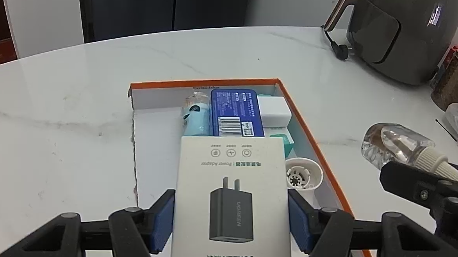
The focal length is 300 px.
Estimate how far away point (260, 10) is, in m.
1.40
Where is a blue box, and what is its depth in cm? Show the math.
Pixel: (236, 113)
Edges: (210, 112), (260, 113)
Size in pixels = √((260 − 210)² + (113 − 112)²) = 50 px
True size ≈ 5.7 cm
Depth = focal length × true size ÷ size in pixels = 300 × 5.7 ÷ 50 = 34.2 cm
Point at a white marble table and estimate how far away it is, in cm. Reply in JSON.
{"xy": [37, 144], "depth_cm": 34.2}
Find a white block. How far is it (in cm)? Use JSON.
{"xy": [274, 111], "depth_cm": 37.2}
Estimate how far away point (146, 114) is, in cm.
40.8
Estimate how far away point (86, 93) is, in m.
0.42
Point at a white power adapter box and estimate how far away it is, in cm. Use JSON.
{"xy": [230, 207], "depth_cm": 13.1}
